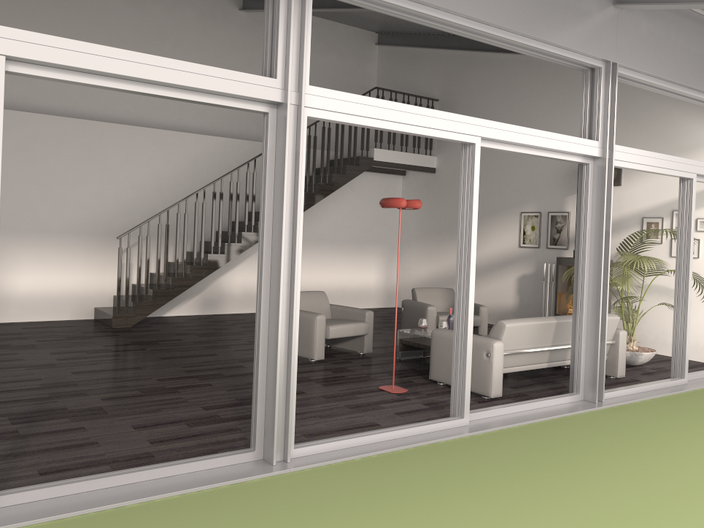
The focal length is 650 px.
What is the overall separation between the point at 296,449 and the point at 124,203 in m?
6.99

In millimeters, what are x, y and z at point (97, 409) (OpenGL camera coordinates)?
(-1978, -1129, -5049)

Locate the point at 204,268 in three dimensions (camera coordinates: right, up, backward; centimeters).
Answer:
(-223, -7, -976)

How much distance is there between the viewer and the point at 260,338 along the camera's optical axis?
3.99 metres

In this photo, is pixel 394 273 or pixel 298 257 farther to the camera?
pixel 394 273

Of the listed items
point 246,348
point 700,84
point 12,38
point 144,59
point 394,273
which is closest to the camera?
point 12,38

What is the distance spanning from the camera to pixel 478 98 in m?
11.4

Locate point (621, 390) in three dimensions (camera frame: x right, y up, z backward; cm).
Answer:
(254, -119, -616)

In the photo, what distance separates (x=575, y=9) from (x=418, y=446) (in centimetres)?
379

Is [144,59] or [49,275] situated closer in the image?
[144,59]

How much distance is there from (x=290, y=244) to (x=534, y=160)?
24.4 ft

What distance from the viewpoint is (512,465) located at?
4204 millimetres

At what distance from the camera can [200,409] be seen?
5175 millimetres

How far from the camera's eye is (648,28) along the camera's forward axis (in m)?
6.01

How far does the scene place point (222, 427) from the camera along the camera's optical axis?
15.5 ft

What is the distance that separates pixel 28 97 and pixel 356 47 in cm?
657

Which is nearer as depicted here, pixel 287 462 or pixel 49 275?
pixel 287 462

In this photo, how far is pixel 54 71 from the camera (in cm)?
322

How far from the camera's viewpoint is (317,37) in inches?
510

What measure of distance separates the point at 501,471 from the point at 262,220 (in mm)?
2156

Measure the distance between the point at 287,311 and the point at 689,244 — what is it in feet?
15.8

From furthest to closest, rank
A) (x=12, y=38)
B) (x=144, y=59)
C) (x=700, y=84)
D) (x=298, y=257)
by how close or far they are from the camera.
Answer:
(x=700, y=84)
(x=298, y=257)
(x=144, y=59)
(x=12, y=38)

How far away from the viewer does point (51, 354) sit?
23.2 feet
